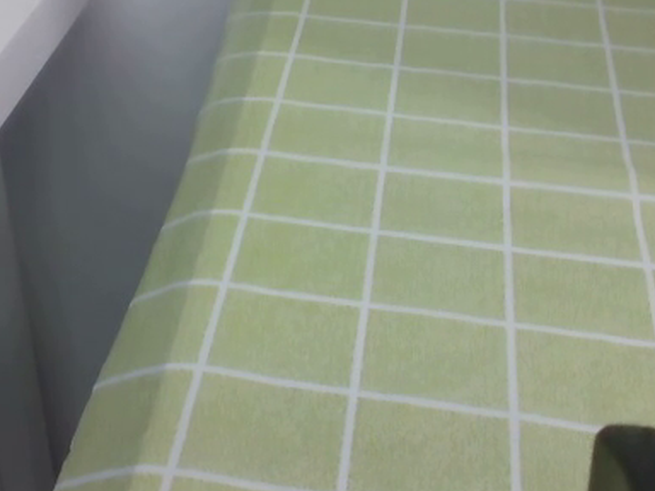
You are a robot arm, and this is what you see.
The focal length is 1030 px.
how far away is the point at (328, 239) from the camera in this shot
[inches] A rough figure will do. 14 in
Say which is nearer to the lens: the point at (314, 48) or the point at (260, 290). the point at (260, 290)
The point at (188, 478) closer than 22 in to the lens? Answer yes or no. yes
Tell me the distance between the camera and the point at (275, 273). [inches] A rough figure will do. 14 in
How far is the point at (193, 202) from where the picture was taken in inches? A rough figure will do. 15 in
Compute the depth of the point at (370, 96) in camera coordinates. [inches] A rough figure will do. 17 in
